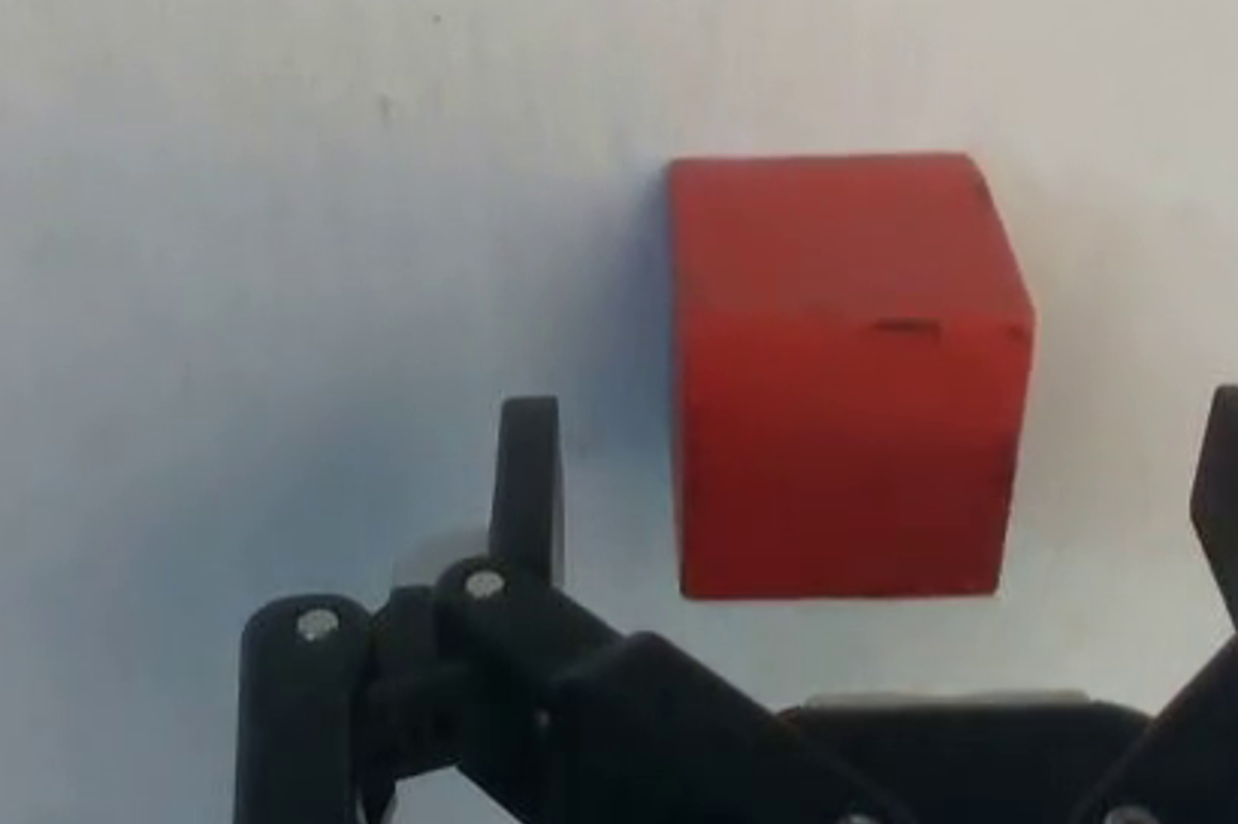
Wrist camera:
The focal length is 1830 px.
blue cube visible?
no
